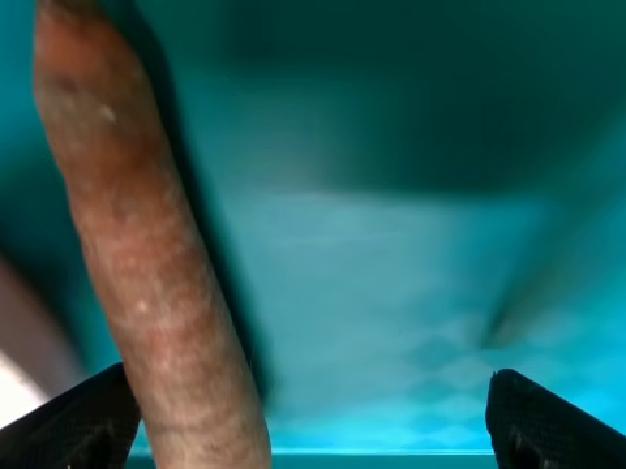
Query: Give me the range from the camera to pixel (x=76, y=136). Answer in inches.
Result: 2.5 in
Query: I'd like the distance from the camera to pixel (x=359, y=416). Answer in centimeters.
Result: 12.8 cm
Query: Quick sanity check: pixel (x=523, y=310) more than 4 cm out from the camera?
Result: Yep
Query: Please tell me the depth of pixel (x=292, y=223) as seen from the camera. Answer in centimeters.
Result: 8.3 cm
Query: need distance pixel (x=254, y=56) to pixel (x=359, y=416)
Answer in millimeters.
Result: 106 mm
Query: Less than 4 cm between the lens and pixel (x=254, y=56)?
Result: Nope
